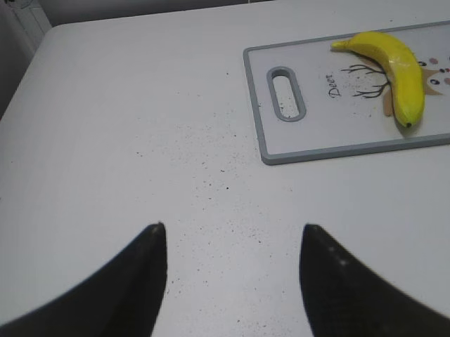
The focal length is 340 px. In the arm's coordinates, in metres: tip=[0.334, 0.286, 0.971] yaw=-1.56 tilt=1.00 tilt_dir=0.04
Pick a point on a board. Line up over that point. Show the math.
Board: pixel (337, 149)
Going straight down, the gripper lands: below the picture
Offset right in the picture ≈ 0.116 m
Offset up in the picture ≈ 0.206 m
Picture right, in the arm's axes = (cos(yaw), sin(yaw)) = (cos(-1.56), sin(-1.56)) = (0.011, -1.000)
Picture up, in the arm's axes = (-sin(yaw), cos(yaw)) = (1.000, 0.011)
Move = offset right × picture right + offset up × picture up = 0.116 × (0.011, -1.000) + 0.206 × (1.000, 0.011) = (0.207, -0.114) m
New position = tip + move = (0.334, 0.286) + (0.207, -0.114) = (0.541, 0.172) m
Length of the move = √(0.207² + (-0.114)²) = 0.236 m
Lined up already (within 0.02 m)? 0.236 ≥ 0.02, so no
